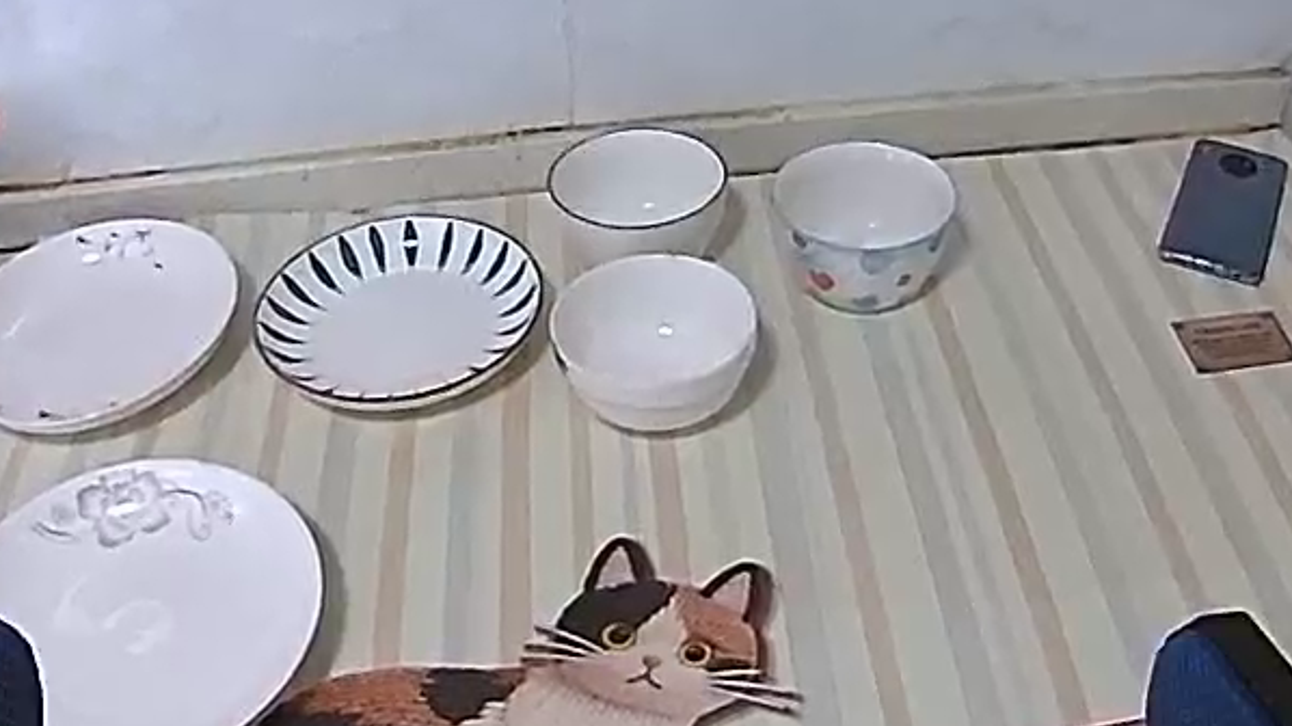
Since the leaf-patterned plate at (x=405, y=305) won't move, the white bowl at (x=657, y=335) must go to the left in the image to meet it.
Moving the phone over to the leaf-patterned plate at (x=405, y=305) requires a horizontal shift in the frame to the left.
